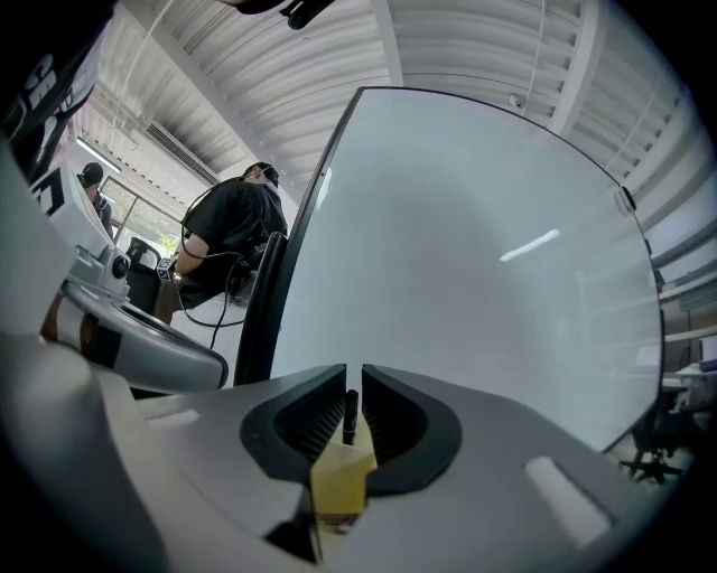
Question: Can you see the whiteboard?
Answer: Yes.

